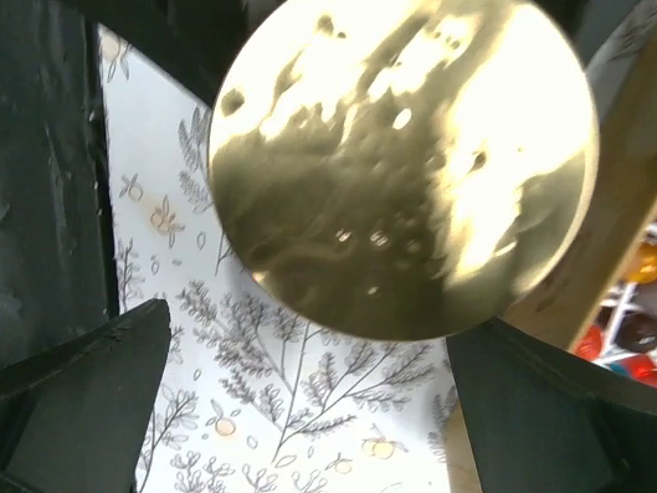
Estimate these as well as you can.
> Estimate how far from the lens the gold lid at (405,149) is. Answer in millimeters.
That's 101 millimeters.
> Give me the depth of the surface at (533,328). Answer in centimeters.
15.5 centimeters.
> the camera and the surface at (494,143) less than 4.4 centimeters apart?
No.
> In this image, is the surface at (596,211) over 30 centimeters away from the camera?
No.
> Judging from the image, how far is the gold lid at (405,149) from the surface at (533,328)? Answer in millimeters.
Around 86 millimeters, point to point.
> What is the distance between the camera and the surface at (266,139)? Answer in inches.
I'd estimate 4.1 inches.
